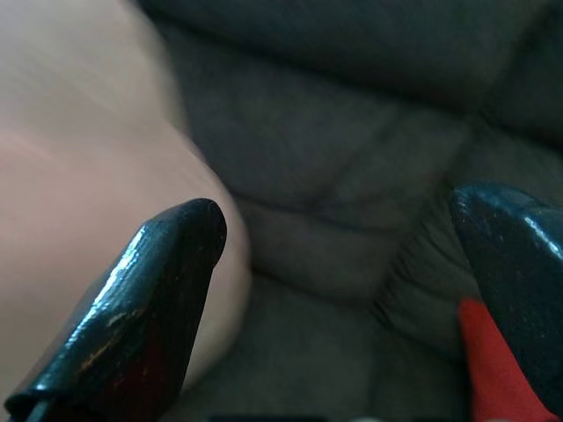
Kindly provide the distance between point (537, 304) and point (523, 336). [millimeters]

9 millimeters

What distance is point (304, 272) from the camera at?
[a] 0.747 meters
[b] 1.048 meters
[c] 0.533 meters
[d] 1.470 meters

c

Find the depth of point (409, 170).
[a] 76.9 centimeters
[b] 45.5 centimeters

b

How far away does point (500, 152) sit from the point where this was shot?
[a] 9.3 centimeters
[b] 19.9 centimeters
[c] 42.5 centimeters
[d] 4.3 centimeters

c

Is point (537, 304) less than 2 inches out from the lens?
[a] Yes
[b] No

b

